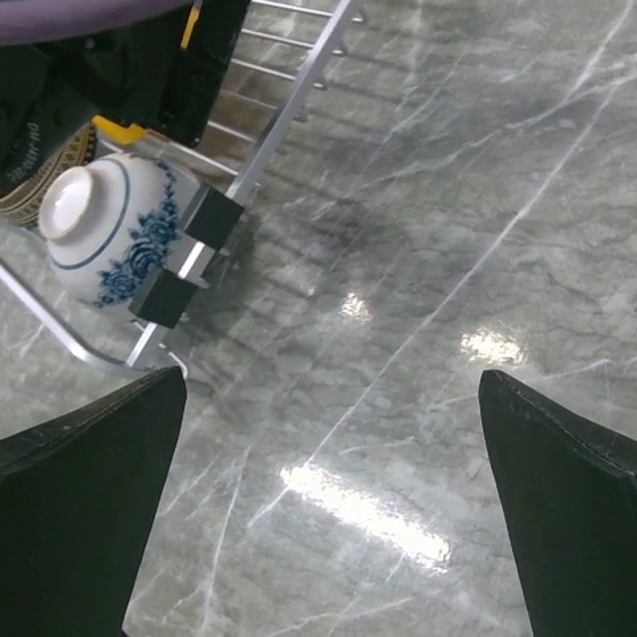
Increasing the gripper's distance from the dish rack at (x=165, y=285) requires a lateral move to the right.
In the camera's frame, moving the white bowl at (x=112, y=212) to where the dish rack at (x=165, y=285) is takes 0.04 m right, 0.04 m down and 0.01 m back.
